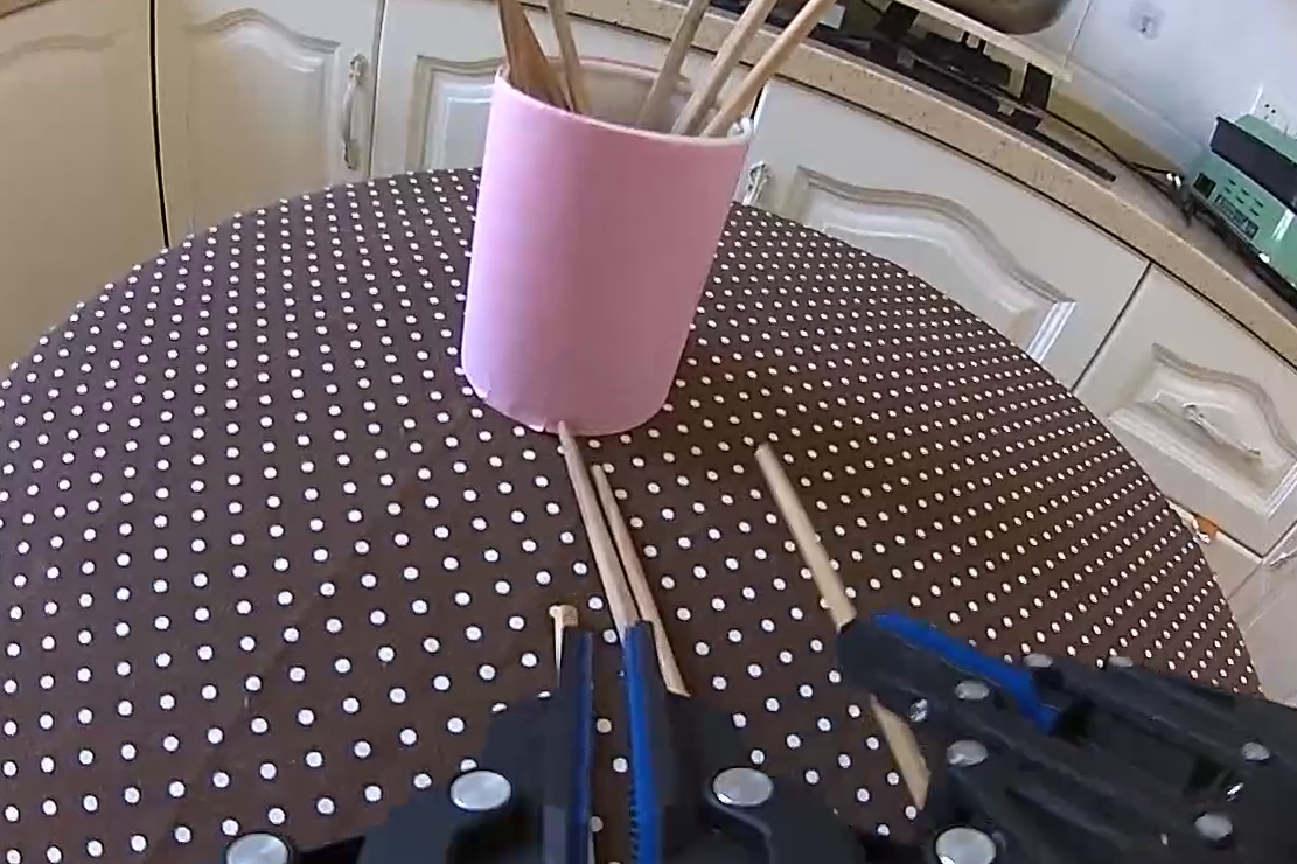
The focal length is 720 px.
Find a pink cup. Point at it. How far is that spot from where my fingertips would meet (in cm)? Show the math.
Where the fingertips would meet: pixel (596, 652), depth ≈ 13.1 cm
Pink cup: pixel (600, 220), depth ≈ 19.0 cm
Forward = object depth - fingertip depth = 19.0 - 13.1 = 5.9 cm
Right of the fingertips ≈ 0.1 cm
Down from the fingertips ≈ -10.2 cm
Straight-line distance = √(forward² + right² + down²) = √(5.9² + 0.1² + (-10.2)²) = 11.8 cm
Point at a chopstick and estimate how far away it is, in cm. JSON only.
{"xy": [743, 98], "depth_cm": 20.3}
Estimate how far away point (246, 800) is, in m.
0.140
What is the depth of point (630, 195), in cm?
18.5
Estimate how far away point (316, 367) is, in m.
0.246
